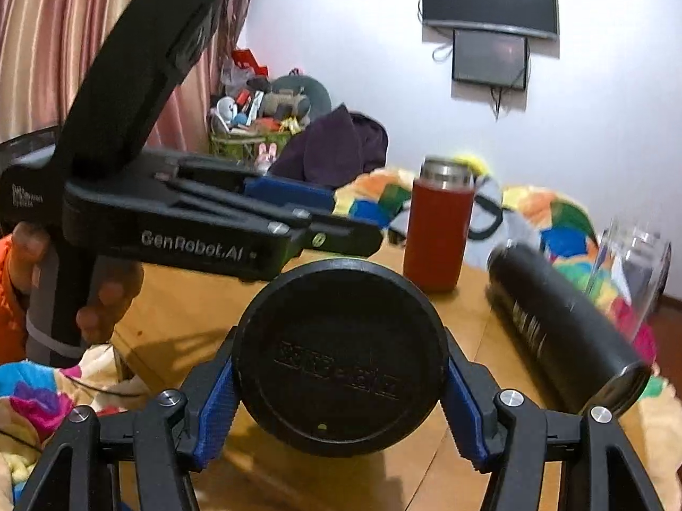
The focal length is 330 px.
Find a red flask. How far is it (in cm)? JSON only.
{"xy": [442, 195], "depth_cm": 27.9}
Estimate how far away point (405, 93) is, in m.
1.712
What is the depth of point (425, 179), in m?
0.293
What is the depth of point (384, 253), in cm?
41.3
